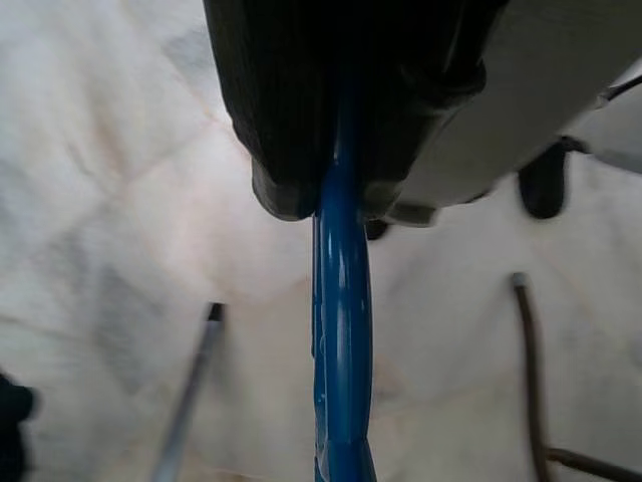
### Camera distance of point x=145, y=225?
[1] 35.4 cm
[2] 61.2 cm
2

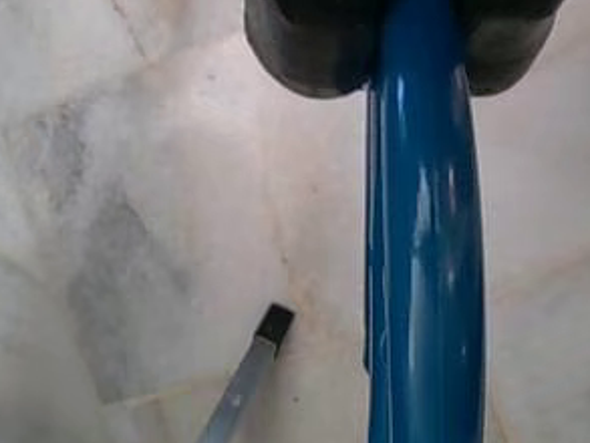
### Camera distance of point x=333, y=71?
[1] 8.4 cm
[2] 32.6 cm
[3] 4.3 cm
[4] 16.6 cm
1

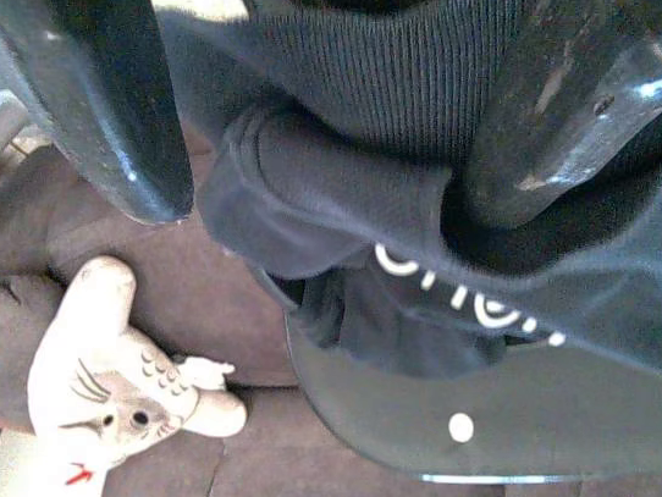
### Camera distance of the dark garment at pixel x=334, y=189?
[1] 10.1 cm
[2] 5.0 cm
1

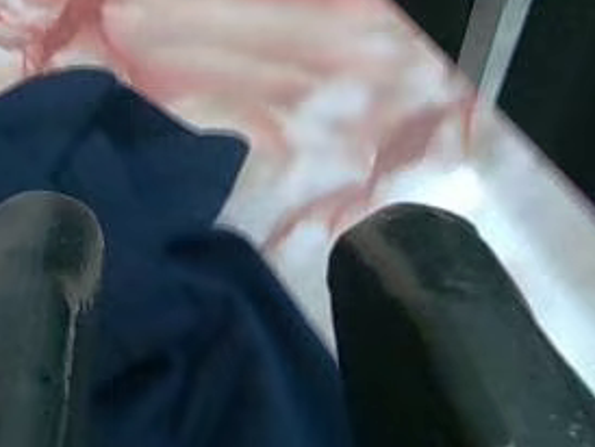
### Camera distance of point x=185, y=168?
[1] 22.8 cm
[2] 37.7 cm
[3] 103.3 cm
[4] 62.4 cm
1

